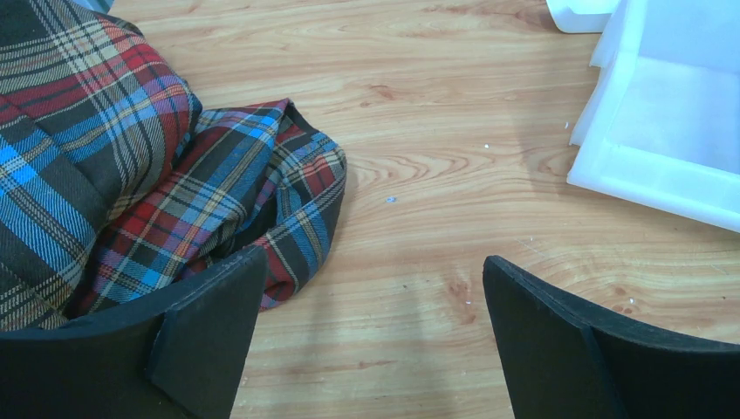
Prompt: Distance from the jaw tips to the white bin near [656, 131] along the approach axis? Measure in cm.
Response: 13.9

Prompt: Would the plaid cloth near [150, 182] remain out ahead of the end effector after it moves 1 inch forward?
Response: Yes.

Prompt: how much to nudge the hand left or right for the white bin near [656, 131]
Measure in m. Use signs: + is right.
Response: +0.199

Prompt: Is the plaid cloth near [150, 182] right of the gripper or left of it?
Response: left

